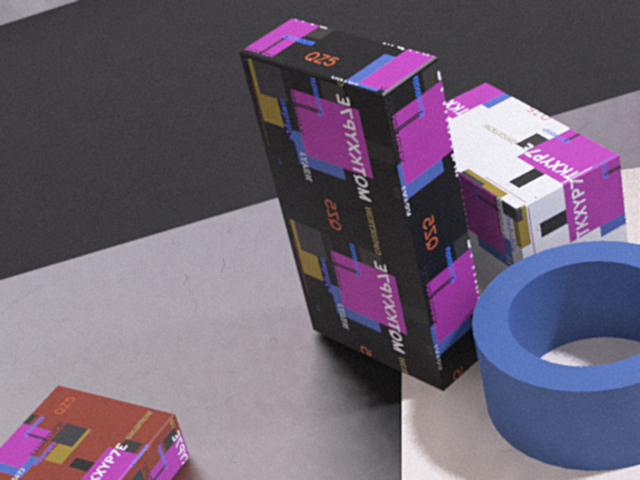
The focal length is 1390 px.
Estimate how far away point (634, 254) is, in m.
0.67
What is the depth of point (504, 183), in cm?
69.2
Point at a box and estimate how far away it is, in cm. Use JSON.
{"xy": [369, 195], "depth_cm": 63.9}
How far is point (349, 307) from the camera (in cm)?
70.7
